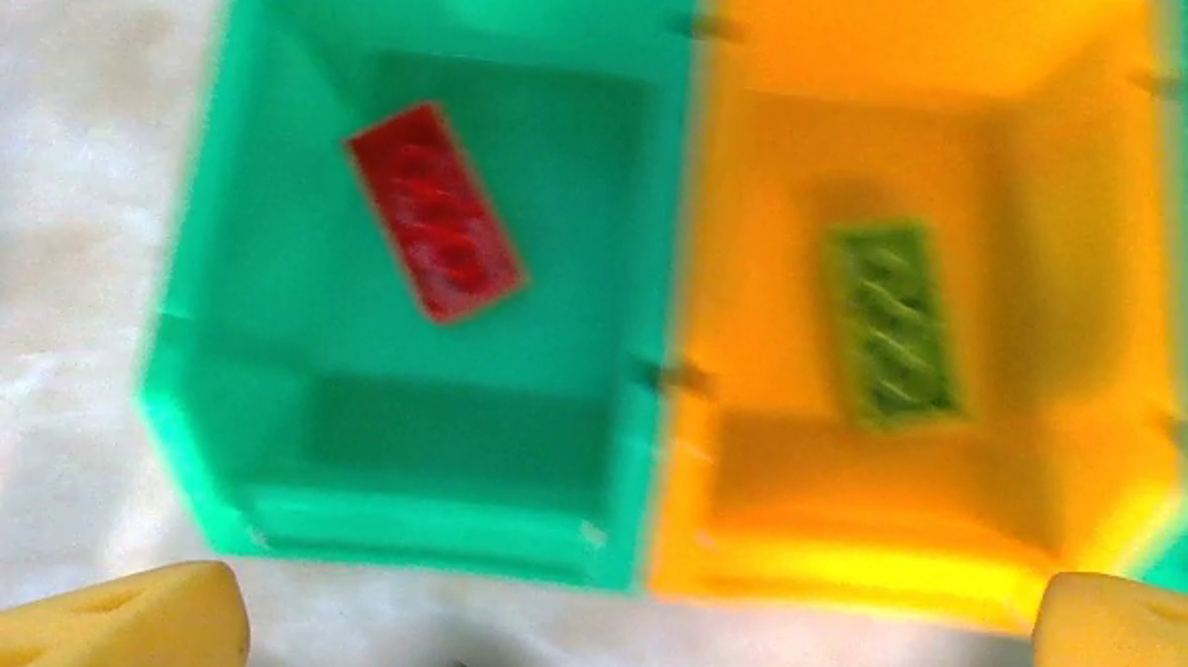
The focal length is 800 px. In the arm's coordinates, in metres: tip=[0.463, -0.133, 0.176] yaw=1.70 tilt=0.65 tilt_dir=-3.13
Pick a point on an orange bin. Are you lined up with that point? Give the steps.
Orange bin: pixel (954, 91)
Where the gripper would land if lowered straight down: (601, 536)
Gap right in the picture ≈ 0.117 m
Gap up in the picture ≈ 0.140 m
Picture right, in the arm's axes = (cos(yaw), sin(yaw)) = (cos(1.70), sin(1.70)) = (-0.129, 0.992)
Picture up, in the arm's axes = (-sin(yaw), cos(yaw)) = (-0.992, -0.129)
Move = gap right × picture right + gap up × picture up = 0.117 × (-0.129, 0.992) + 0.140 × (-0.992, -0.129) = (-0.154, 0.098) m
Target = tip + move = (0.463, -0.133) + (-0.154, 0.098) = (0.309, -0.035) m
Distance to move = √((-0.154)² + 0.098²) = 0.183 m
Lined up (within 0.02 m)? 0.183 ≥ 0.02, so no
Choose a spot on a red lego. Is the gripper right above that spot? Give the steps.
Red lego: pixel (447, 233)
Where the gripper would land if lowered straight down: (601, 536)
Gap right in the picture ≈ -0.046 m
Gap up in the picture ≈ 0.088 m
Picture right, in the arm's axes = (cos(yaw), sin(yaw)) = (cos(1.70), sin(1.70)) = (-0.129, 0.992)
Picture up, in the arm's axes = (-sin(yaw), cos(yaw)) = (-0.992, -0.129)
Move = gap right × picture right + gap up × picture up = -0.046 × (-0.129, 0.992) + 0.088 × (-0.992, -0.129) = (-0.081, -0.057) m
Target = tip + move = (0.463, -0.133) + (-0.081, -0.057) = (0.382, -0.190) m
Distance to move = √((-0.081)² + (-0.057)²) = 0.099 m
Lined up (within 0.02 m)? 0.099 ≥ 0.02, so no
